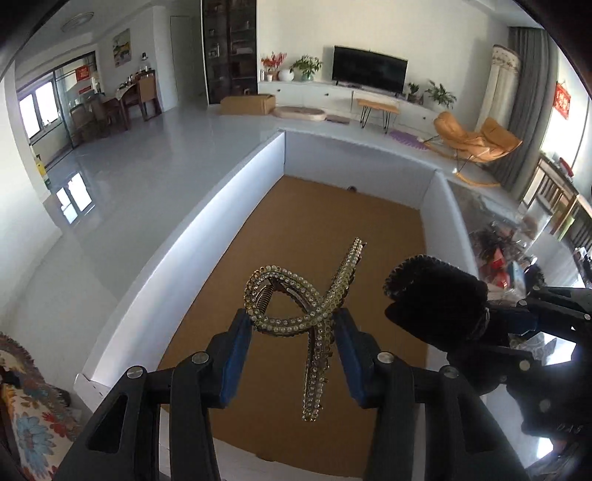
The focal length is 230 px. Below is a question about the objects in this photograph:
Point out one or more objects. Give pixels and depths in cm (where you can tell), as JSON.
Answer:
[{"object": "black hair tie", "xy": [437, 300]}, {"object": "brown cardboard floor", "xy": [326, 237], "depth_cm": 34.5}]

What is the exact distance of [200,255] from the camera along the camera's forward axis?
10.88 inches

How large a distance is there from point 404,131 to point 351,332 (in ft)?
9.818

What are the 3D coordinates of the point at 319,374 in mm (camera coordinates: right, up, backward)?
(16, -64, -112)

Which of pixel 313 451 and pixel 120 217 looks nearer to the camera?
pixel 313 451

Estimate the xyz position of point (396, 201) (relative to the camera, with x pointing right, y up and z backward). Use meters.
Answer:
(0.207, 0.108, -0.402)

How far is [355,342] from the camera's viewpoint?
0.081 metres

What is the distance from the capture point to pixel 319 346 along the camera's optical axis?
11.3 centimetres

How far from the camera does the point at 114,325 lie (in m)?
0.168

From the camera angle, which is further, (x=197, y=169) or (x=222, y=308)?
(x=197, y=169)

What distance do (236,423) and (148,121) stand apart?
13.755ft

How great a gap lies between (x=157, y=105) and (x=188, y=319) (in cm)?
431.9

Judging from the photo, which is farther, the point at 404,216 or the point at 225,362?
the point at 404,216

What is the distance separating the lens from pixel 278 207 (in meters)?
0.385

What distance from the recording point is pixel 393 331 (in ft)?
0.819

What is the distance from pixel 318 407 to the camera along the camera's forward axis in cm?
10.6

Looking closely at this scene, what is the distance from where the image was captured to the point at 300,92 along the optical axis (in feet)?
7.626

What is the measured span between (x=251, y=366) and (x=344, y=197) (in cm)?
32.8
